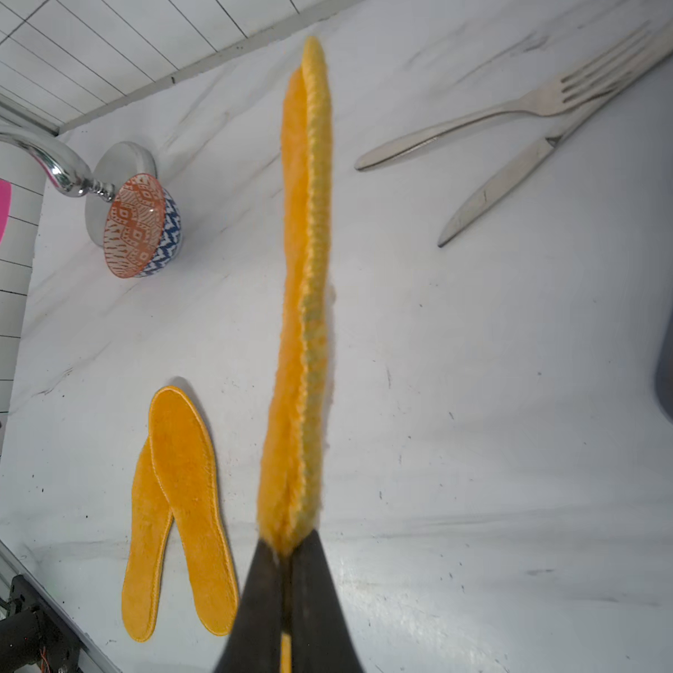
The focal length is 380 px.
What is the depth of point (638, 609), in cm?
20.9
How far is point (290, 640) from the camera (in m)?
0.067
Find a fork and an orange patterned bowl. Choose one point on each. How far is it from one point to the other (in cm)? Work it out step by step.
Fork: pixel (593, 78), depth ~ 24.9 cm
Orange patterned bowl: pixel (137, 218), depth ~ 48.9 cm
Gap in the image plane ~ 39.9 cm
Depth gap = 48.9 - 24.9 = 24.0 cm
Total distance = sqrt(gap in the image plane**2 + depth gap**2) = sqrt(39.9**2 + 24.0**2) = 46.6 cm
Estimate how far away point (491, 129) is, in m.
0.282
